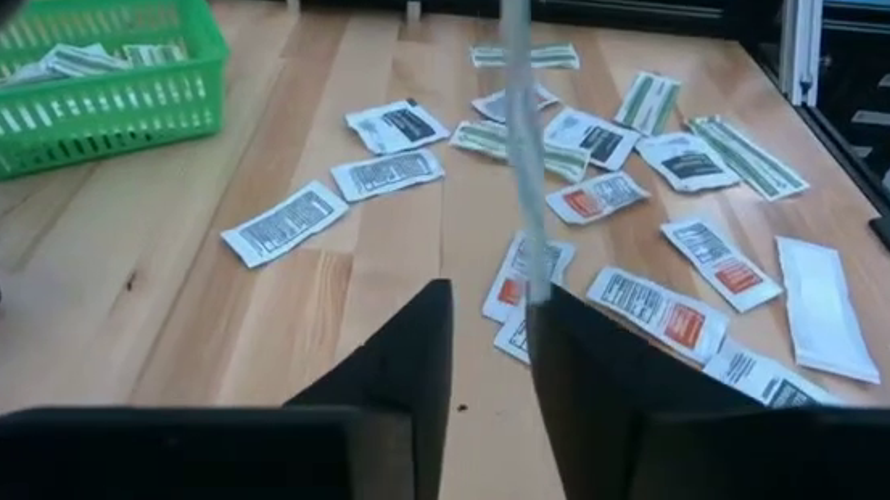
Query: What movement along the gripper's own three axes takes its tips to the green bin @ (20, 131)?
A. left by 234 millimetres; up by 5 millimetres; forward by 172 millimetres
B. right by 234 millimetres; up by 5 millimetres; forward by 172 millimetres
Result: A
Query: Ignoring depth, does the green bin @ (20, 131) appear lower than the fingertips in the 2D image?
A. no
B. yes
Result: A
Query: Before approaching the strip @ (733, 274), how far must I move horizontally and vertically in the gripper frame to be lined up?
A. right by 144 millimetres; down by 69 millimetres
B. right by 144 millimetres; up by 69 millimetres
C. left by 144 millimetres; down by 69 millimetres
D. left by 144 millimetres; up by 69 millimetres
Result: A
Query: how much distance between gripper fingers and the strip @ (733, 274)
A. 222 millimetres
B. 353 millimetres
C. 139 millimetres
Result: A
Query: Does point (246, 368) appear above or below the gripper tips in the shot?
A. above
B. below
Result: B
